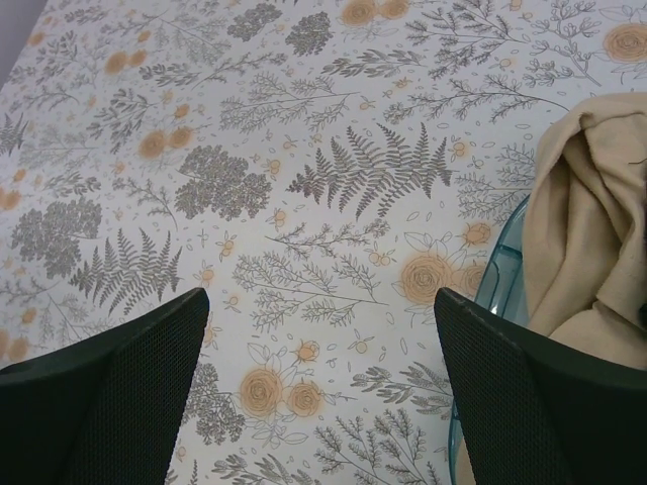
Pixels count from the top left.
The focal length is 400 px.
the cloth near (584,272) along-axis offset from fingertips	3cm.
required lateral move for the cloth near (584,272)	Right.
